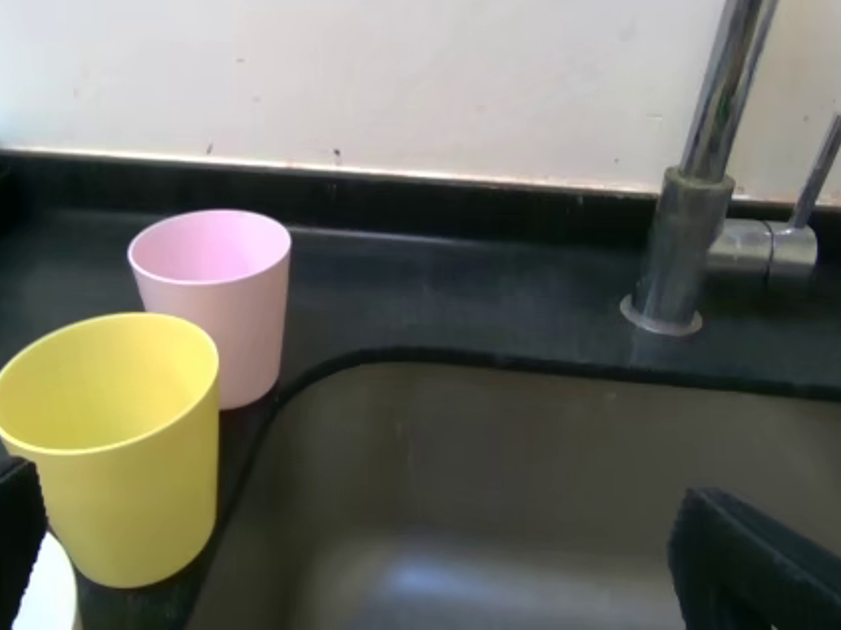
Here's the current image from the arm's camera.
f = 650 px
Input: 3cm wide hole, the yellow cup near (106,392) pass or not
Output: no
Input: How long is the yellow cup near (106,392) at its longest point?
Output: ~9.9cm
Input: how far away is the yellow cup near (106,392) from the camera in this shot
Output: ~26.3cm
